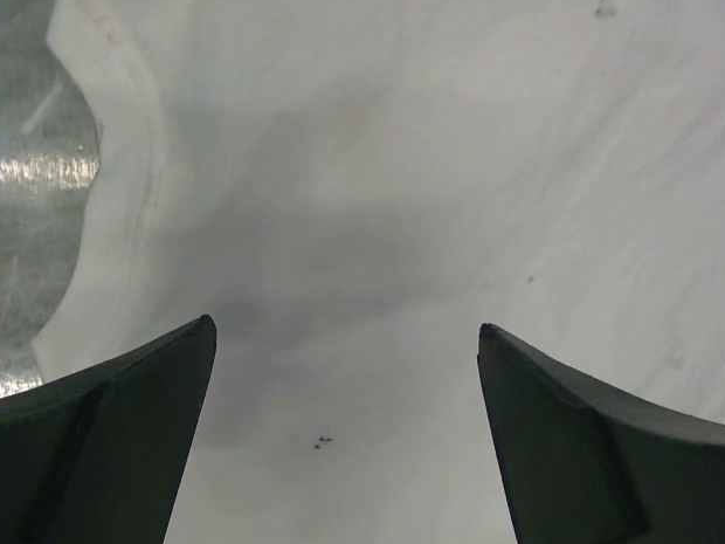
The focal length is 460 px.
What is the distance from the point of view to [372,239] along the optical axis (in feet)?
0.821

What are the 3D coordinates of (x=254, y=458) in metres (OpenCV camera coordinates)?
(-0.057, 0.097, 0.237)

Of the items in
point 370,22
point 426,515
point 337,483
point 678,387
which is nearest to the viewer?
point 370,22

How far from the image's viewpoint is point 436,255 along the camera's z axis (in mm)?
269

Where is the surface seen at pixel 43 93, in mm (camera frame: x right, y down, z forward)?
(-128, -72, 183)

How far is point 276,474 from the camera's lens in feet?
0.797

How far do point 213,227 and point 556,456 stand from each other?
177 mm

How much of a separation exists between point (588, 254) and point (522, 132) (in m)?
0.103

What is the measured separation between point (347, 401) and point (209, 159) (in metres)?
0.146

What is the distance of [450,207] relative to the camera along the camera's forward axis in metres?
0.268

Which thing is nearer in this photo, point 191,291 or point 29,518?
point 29,518

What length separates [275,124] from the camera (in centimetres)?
22.2

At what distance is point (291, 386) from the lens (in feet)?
0.791

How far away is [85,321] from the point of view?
0.651 feet

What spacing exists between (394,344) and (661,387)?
0.261 meters

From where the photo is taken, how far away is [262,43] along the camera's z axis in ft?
0.708

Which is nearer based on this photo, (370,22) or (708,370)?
(370,22)

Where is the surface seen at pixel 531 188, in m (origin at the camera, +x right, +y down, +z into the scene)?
(0.108, -0.053, 0.292)

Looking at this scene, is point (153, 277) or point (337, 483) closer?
point (153, 277)

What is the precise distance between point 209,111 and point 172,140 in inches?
0.86

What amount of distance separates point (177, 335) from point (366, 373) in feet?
0.486

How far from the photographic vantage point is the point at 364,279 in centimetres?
25.1

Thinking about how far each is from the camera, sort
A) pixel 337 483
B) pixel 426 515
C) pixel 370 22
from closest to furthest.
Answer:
pixel 370 22 < pixel 337 483 < pixel 426 515
